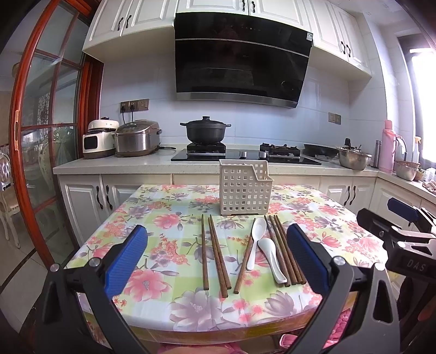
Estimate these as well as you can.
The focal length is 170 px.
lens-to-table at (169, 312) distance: 7.0 inches
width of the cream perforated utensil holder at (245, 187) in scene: 5.8 inches
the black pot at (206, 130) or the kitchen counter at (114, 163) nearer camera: The kitchen counter
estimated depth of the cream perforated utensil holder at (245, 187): 17.7 inches
